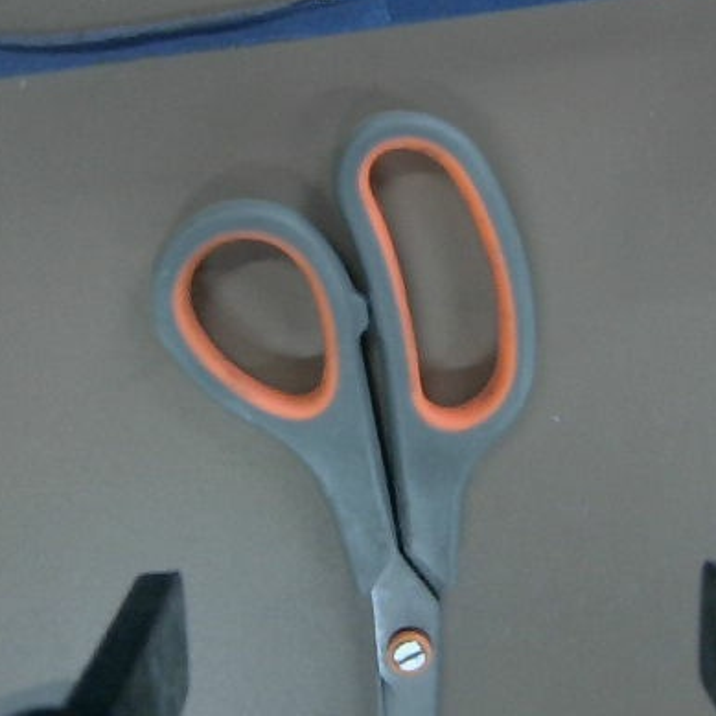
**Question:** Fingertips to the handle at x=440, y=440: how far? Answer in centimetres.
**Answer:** 3.5

